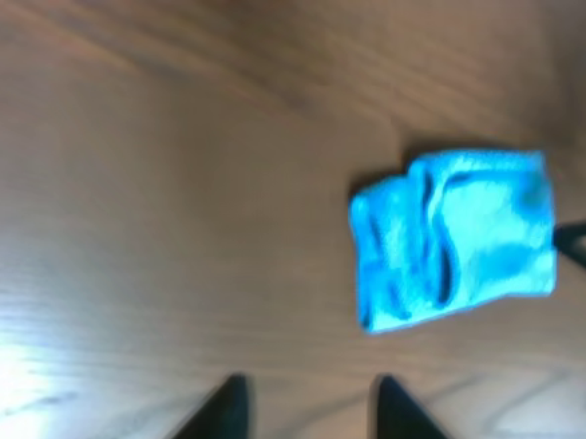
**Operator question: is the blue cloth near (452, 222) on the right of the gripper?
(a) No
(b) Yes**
b

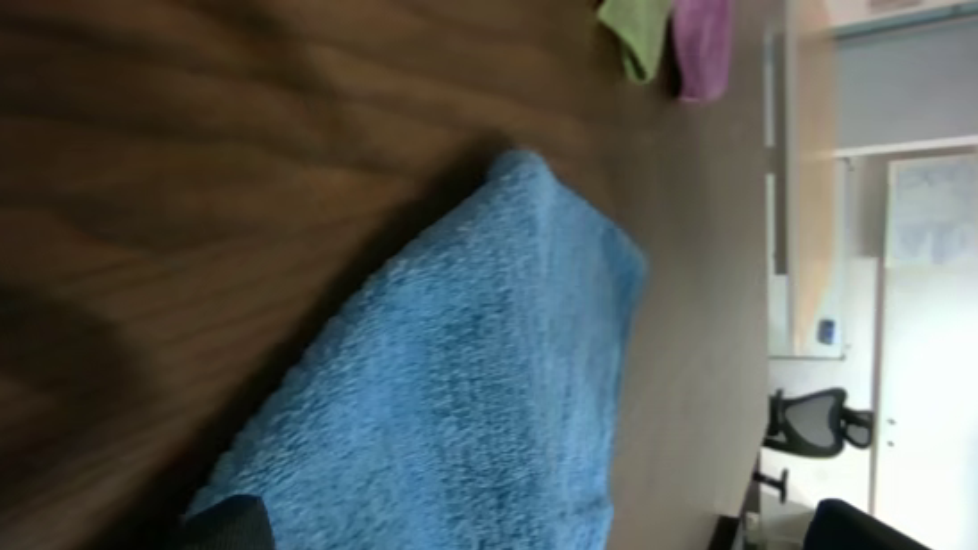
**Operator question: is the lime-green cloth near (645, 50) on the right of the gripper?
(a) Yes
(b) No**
a

